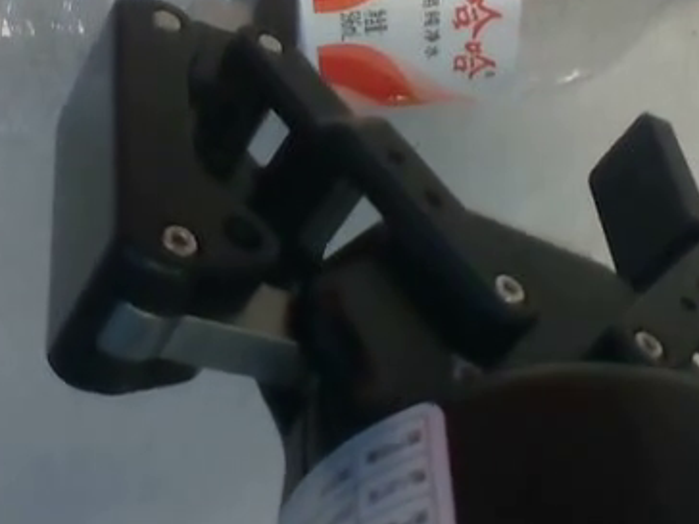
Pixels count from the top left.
The surface at <45, 125> is how far from the camera (mm)? No need to be exact.

about 276 millimetres

Estimate the distance from the camera to the surface at <14, 173>. (Unit: mm) No need to be exact.

about 350 millimetres

Find the depth of the surface at <452, 75>. (Unit: mm) No need to be exact.

about 268 millimetres

